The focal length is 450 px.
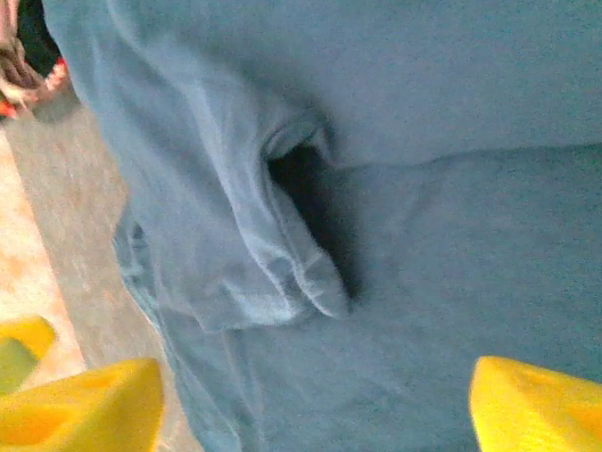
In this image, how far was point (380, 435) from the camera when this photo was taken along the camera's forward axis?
7.86 inches

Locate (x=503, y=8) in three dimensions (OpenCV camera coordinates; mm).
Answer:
(54, -58, 114)

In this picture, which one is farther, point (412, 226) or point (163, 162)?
point (163, 162)

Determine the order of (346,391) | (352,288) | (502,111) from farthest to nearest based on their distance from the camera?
(346,391), (352,288), (502,111)

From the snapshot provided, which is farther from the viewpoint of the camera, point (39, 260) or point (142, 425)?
point (39, 260)

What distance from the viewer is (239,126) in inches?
6.46

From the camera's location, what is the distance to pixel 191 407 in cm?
34.9

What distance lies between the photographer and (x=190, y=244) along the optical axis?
0.857 feet

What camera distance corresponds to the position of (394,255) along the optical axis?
164mm

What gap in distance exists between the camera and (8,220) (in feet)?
1.961

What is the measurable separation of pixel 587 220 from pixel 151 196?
9.37 inches

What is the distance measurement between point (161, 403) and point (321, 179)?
107 mm

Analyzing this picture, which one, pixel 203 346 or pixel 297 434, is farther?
pixel 203 346

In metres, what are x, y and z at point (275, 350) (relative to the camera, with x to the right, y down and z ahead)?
(-0.013, 0.066, 0.241)

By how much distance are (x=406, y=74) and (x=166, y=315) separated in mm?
262

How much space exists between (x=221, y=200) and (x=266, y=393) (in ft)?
0.382

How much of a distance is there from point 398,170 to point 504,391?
0.289 ft

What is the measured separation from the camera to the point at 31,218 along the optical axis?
61.5 centimetres

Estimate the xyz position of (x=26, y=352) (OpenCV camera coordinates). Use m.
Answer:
(-0.101, 0.047, 0.168)

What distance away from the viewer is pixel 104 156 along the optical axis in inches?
13.01

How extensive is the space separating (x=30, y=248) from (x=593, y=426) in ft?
2.235

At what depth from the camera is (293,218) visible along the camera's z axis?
16.4 centimetres

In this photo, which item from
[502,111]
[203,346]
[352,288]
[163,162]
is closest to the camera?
[502,111]
